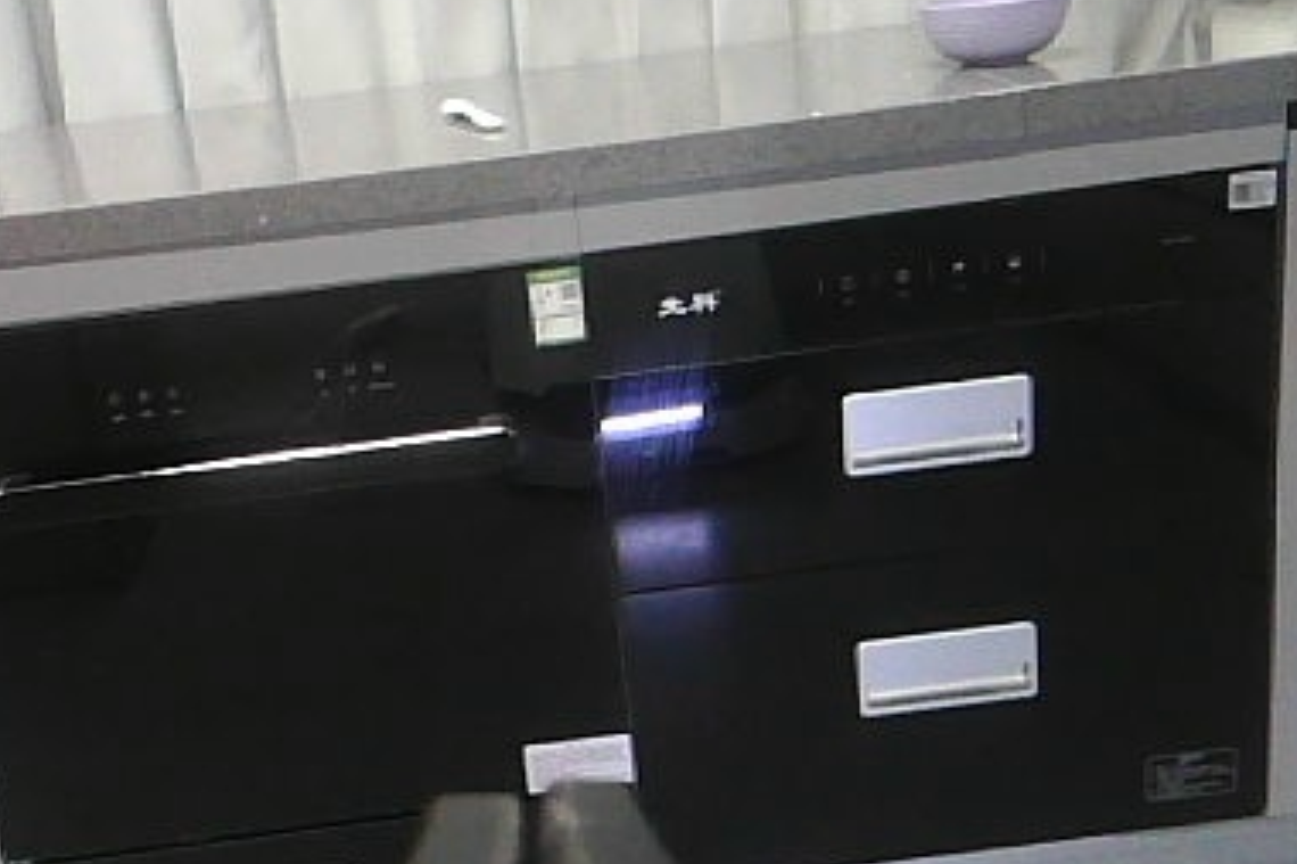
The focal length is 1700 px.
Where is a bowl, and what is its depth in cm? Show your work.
Position in the image: (998, 22)
Edges: (923, 27), (1063, 27)
Span in the image = 1063 − 923 = 140 px
True span ≈ 11.7 cm
Depth = focal length × true span / span in the image = 1700 × 11.7 / 140 = 142.1 cm
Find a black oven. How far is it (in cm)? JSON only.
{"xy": [254, 647], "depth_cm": 150.0}
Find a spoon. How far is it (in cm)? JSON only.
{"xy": [472, 117], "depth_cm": 156.3}
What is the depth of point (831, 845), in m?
1.610
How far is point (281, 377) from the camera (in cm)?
142.9
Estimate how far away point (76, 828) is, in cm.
155.1
